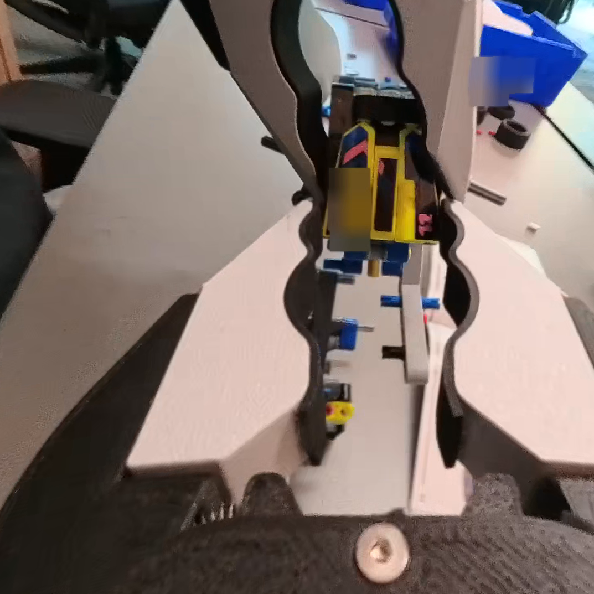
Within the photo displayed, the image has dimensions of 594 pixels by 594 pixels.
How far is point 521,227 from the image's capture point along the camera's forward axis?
1.366ft

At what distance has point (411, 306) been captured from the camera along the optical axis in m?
0.161

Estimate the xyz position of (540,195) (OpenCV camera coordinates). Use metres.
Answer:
(0.287, -0.121, 0.467)

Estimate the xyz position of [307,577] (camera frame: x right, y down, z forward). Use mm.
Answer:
(2, 29, 52)

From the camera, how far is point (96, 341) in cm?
27.4

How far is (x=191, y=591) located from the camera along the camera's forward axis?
0.177 ft

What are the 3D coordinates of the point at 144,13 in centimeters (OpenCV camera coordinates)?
(-45.2, -88.8, 138.7)

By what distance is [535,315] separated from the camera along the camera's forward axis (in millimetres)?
81

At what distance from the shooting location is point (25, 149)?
526mm

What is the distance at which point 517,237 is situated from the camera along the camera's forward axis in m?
0.404

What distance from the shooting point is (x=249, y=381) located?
79 mm

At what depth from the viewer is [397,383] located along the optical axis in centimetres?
28.1
